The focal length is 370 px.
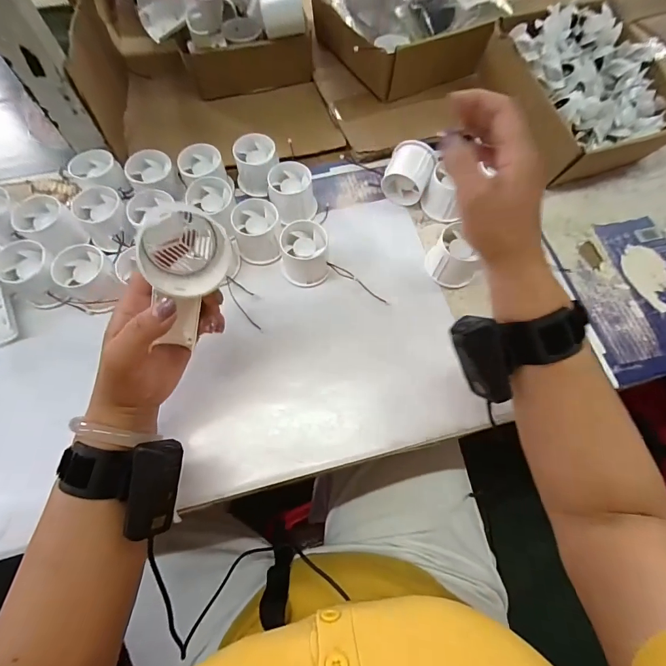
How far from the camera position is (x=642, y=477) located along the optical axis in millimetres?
262

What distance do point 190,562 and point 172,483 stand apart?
0.245 m

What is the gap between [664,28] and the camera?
80.4cm

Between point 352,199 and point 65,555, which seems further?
point 352,199

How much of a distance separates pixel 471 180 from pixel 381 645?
0.980 ft

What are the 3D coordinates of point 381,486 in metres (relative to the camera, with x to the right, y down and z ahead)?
(0.067, 0.212, 0.508)

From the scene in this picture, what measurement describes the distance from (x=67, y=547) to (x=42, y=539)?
1.9 cm

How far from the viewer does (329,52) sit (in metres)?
0.581

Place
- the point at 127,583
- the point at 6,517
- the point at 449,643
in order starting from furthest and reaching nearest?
the point at 6,517 > the point at 127,583 > the point at 449,643

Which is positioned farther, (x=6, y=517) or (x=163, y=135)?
(x=163, y=135)

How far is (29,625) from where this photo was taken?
0.822 ft

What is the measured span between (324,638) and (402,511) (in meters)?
0.296

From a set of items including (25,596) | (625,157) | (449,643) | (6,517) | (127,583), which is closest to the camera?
(449,643)

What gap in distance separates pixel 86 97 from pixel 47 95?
35 millimetres

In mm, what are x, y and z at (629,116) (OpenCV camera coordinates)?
(388, -284, 482)

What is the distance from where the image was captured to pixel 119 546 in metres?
0.288

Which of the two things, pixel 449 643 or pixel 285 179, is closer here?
pixel 449 643

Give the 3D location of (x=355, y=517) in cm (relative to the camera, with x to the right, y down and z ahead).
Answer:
(3.1, 25.4, 50.4)

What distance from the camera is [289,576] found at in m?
0.385

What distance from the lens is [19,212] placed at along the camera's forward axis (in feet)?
1.314

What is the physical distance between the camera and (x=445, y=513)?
44.5 cm

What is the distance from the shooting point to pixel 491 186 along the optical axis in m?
0.251

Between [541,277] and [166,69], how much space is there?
589 millimetres
